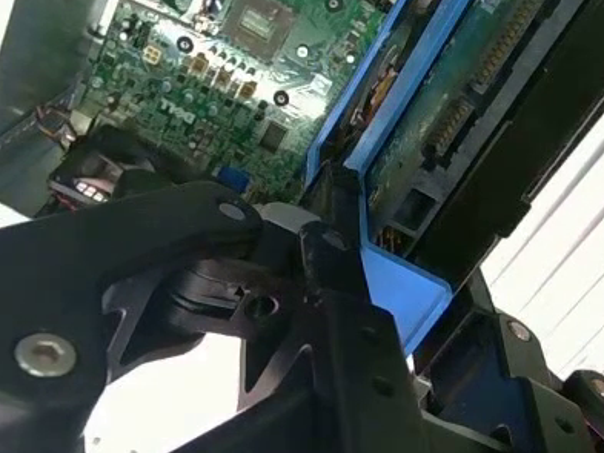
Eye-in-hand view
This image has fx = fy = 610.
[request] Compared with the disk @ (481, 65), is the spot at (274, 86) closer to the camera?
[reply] No
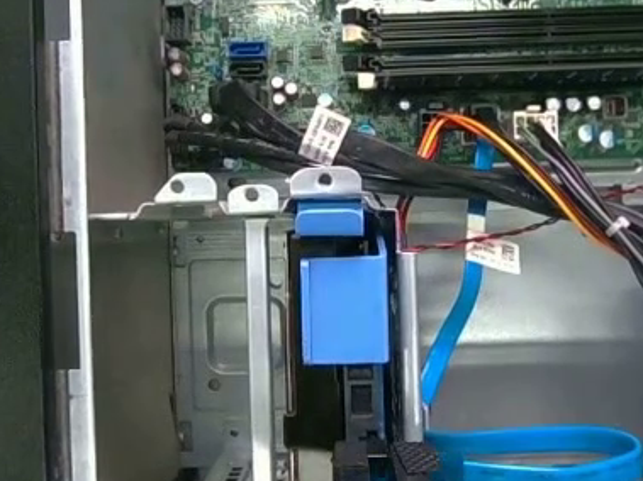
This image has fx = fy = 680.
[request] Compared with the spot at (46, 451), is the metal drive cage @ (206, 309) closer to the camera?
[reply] No
